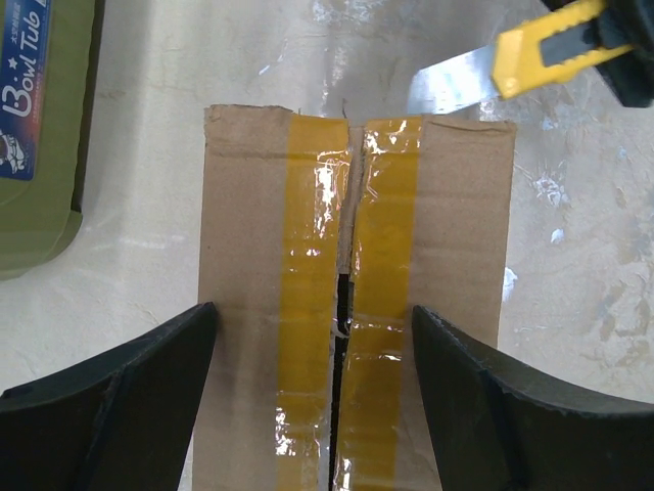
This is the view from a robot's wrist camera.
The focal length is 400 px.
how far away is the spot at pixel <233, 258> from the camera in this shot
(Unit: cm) Around 14.3 cm
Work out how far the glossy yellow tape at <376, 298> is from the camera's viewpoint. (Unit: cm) Around 14.2 cm
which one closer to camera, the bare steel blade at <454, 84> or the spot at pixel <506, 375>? The spot at pixel <506, 375>
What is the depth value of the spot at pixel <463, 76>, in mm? Around 145 mm
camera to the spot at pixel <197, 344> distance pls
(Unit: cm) Around 12.8 cm
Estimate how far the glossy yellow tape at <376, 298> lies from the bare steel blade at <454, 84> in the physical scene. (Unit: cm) Around 8.4 cm
